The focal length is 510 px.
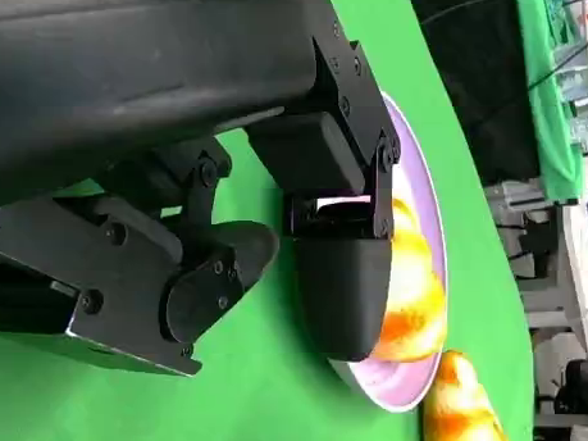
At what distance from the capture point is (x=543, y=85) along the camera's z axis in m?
0.862

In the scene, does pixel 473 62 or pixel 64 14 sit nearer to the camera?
pixel 64 14

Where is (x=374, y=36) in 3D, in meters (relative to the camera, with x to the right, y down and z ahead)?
(0.065, -0.149, 0.407)

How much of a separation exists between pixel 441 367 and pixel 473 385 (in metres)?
0.029

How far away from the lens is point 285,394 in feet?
0.764

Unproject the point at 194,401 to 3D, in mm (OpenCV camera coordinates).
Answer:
(-37, 68, 188)

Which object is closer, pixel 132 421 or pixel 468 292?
pixel 132 421

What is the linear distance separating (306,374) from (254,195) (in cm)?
9.3

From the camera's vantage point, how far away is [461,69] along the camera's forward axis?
2.939 ft

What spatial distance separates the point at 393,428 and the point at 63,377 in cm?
23.3

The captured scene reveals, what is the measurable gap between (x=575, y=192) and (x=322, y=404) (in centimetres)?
89.6

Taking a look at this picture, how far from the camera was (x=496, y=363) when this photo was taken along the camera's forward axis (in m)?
0.554

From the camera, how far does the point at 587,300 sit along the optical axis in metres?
1.170

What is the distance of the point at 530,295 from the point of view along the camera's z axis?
127.2 cm

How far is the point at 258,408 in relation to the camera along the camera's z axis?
0.216 metres

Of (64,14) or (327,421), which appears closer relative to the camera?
(64,14)

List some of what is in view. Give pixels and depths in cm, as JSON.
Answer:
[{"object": "plate", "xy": [402, 385], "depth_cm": 31.1}, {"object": "loose bread", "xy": [463, 428], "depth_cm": 33.7}]

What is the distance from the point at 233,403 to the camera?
20.5cm
